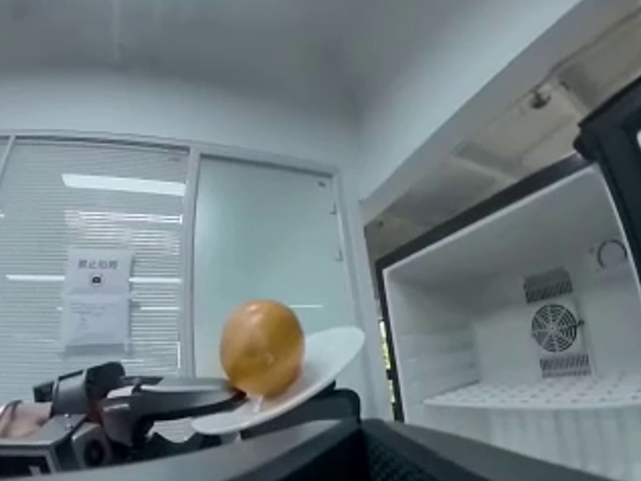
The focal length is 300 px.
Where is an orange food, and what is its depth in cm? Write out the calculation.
Position in the image: (261, 350)
Edges: (262, 300), (262, 395)
Apparent size = 395 - 300 = 95 px
Actual size ~ 6.5 cm
Depth = focal length * actual size / apparent size = 300 * 6.5 / 95 = 20.5 cm
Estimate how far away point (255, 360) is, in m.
0.19
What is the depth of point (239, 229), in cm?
163.4
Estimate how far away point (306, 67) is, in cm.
227.4
